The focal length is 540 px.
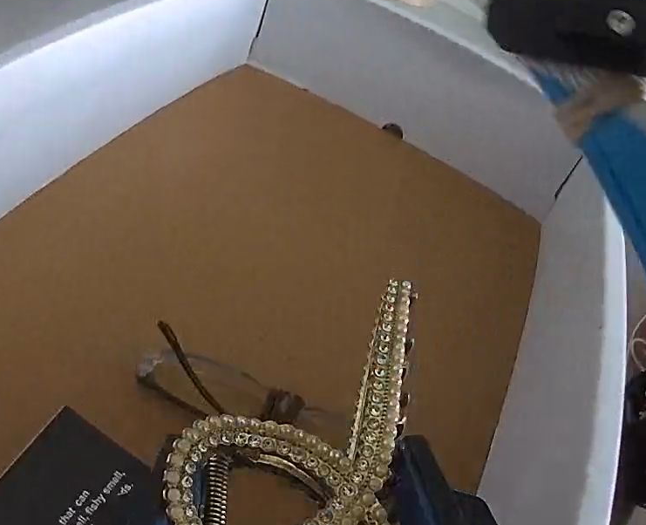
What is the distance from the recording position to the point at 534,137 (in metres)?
0.387

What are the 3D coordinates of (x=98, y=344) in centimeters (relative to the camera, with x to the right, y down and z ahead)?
(-10.6, 3.8, 23.6)

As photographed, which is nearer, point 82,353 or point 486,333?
point 82,353

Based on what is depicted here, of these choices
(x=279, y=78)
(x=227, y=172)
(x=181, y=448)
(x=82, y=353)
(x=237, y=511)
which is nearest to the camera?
(x=181, y=448)

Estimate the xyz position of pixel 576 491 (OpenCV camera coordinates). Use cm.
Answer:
(8.1, 7.0, 14.5)

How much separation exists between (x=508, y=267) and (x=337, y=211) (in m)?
0.128

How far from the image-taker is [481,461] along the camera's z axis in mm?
254

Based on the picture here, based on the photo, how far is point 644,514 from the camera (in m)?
0.258

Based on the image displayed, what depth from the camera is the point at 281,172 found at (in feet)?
1.184

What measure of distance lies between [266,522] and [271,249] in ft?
0.514

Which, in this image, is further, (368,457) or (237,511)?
(237,511)

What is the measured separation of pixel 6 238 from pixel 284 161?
19.1 cm

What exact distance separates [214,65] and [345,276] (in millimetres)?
220

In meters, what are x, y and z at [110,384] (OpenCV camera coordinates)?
(-0.096, 0.054, 0.225)

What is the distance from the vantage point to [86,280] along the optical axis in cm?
25.8

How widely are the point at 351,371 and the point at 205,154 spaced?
0.179 m

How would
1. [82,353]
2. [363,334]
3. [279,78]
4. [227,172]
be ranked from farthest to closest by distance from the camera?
[279,78], [227,172], [363,334], [82,353]

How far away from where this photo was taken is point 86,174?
12.12 inches

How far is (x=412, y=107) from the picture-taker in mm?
420

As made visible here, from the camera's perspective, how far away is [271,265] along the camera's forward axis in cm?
30.1

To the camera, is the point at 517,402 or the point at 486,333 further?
the point at 486,333

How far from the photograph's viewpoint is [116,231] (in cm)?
28.5

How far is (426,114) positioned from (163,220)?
23.1cm
